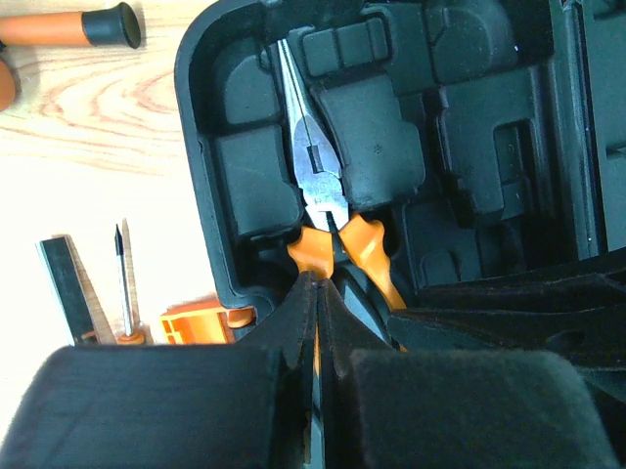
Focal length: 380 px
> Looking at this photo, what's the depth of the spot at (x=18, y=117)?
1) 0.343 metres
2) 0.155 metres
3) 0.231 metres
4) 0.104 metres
2) 0.155 metres
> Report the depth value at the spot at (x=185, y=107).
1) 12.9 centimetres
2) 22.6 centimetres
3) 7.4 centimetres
1) 12.9 centimetres
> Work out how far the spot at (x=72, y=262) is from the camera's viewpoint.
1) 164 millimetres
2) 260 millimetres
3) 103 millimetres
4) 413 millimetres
1) 164 millimetres
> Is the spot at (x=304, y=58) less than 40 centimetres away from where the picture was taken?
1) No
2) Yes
2) Yes
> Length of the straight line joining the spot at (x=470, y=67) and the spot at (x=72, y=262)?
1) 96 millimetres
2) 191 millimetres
2) 191 millimetres
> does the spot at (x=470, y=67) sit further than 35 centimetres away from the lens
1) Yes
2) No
2) No
